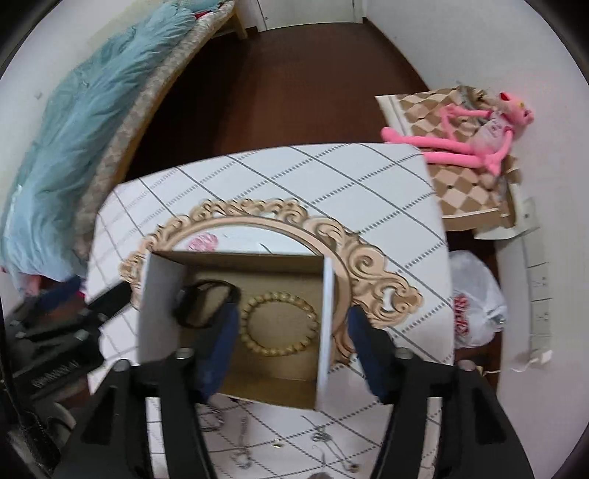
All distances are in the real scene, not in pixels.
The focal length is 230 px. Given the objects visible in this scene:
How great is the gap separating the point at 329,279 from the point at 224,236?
157 mm

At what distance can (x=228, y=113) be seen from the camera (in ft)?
3.200

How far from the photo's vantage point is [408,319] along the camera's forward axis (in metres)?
0.206

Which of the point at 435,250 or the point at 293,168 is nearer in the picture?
the point at 435,250

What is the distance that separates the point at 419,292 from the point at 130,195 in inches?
18.27

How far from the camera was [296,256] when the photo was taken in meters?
0.173

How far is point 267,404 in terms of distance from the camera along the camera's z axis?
0.468 feet

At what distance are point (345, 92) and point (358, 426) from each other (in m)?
1.221

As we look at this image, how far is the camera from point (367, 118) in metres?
0.839

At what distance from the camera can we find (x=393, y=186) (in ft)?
0.812

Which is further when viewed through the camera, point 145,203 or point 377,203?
point 145,203

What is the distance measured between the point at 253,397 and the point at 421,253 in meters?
0.218

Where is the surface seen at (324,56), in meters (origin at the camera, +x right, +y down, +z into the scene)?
(0.201, -1.212, 1.029)

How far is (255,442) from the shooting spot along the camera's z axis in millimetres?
192

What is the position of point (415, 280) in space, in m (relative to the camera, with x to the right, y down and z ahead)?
(0.130, 0.032, 0.215)

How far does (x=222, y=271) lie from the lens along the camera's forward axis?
0.245 meters

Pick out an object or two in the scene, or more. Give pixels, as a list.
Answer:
- pink plush toy (475, 140)
- beaded bracelet (281, 323)
- open cardboard box (236, 354)

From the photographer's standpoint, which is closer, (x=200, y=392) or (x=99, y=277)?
(x=200, y=392)
